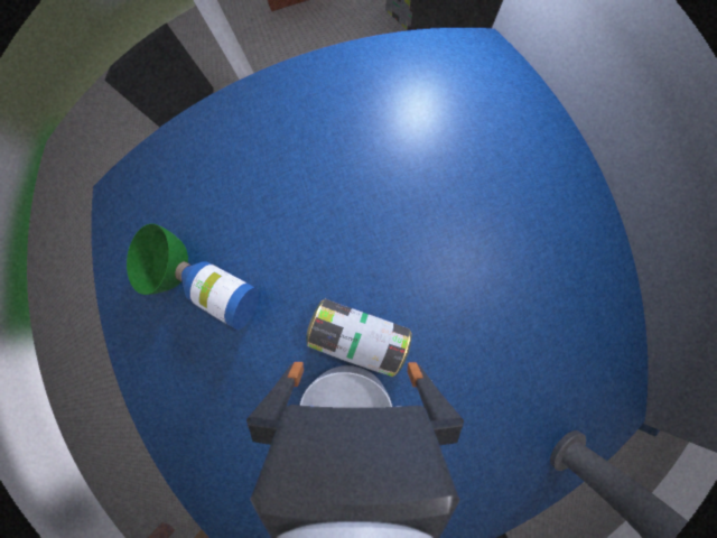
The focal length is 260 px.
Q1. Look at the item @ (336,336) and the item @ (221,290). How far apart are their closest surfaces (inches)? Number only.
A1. 4

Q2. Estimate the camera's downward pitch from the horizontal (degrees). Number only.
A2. 84

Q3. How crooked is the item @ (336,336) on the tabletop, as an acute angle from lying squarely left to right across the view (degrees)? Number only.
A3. 20

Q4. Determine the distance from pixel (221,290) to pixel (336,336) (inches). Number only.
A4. 6

